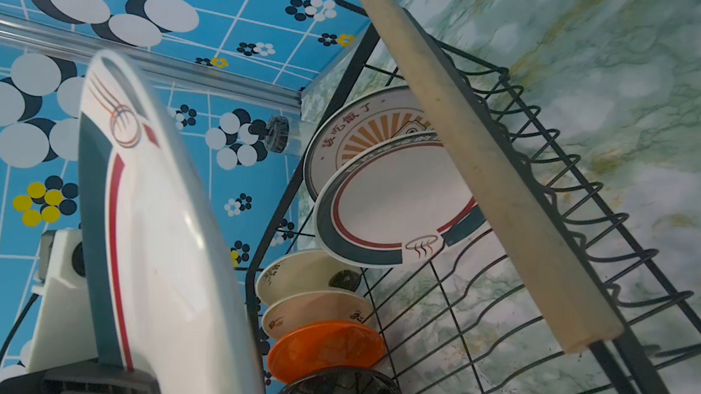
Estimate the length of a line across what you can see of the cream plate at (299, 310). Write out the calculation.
Actual size ≈ 13.9 cm
Edges: (262, 321), (368, 301)
Size in the image = √((368 - 262)² + (321 - 301)²) = 108 px
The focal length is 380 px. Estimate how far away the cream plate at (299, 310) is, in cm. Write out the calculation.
Depth = focal length · actual size / size in the image = 380 · 13.9 / 108 = 48.9 cm
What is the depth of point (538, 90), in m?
0.353
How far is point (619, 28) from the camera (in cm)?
29.8
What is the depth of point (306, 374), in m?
0.421
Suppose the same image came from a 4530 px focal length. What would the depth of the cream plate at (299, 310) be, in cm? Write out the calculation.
Depth = focal length · actual size / size in the image = 4530 · 13.9 / 108 = 583.0 cm
